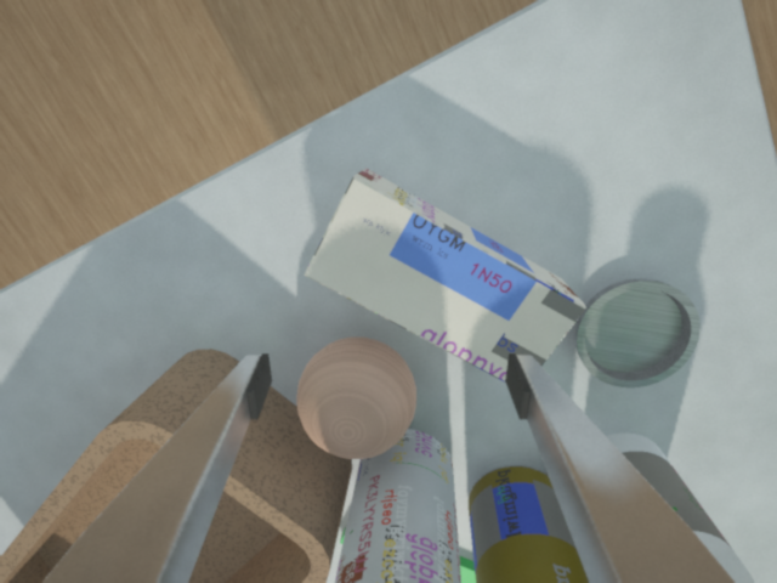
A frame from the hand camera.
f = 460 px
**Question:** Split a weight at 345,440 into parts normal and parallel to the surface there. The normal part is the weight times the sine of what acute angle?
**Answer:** 81°

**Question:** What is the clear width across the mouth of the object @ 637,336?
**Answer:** 0.048m

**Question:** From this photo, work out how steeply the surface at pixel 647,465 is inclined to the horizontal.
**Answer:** 90°

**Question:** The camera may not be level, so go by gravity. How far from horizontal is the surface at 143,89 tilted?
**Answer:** 0°

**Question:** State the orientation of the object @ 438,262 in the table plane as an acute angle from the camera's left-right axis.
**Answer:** 28°

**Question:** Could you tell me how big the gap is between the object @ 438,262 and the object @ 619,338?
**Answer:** 0.016m

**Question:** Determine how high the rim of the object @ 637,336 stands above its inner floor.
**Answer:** 0.007m

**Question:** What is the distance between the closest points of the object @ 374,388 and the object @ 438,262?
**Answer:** 0.018m

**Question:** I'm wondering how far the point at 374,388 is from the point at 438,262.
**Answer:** 0.060m

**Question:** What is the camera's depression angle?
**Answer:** 70°

